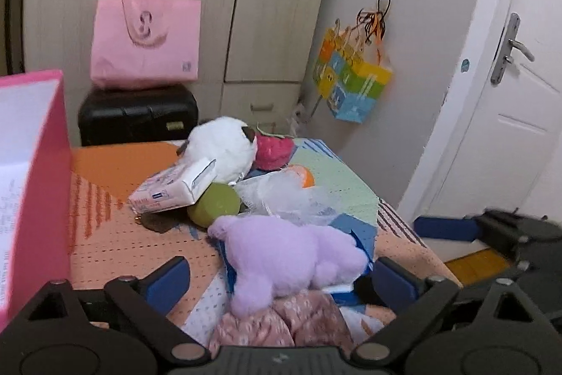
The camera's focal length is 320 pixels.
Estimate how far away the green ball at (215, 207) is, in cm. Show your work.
Actual size ≈ 4.6 cm
Opposite edges: (197, 226), (234, 188)
Size in pixels = √((234 - 197)² + (226 - 188)²) = 53 px
Depth = focal length · actual size / size in pixels = 320 · 4.6 / 53 = 27.8 cm
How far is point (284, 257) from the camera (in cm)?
19.7
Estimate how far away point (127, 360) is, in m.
0.05
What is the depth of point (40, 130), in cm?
16.2
